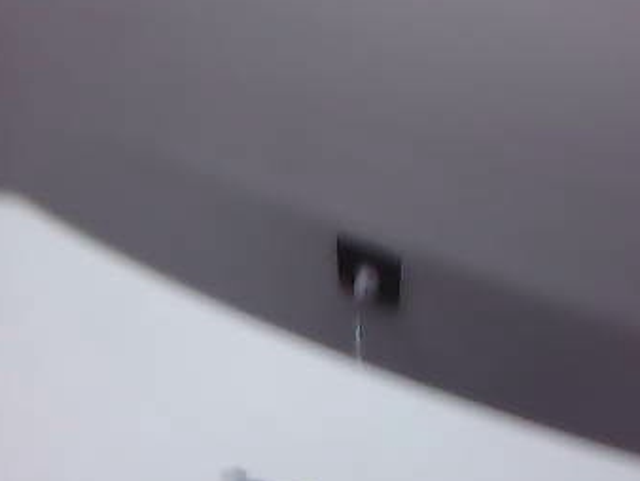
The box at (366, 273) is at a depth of 109 cm.
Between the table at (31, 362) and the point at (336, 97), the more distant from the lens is the point at (336, 97).
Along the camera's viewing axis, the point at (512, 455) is 55 cm out.
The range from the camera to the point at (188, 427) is 58 cm.
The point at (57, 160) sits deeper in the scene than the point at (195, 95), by 25 cm.
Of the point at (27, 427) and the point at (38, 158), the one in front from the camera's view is the point at (27, 427).
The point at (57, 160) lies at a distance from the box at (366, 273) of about 52 cm.
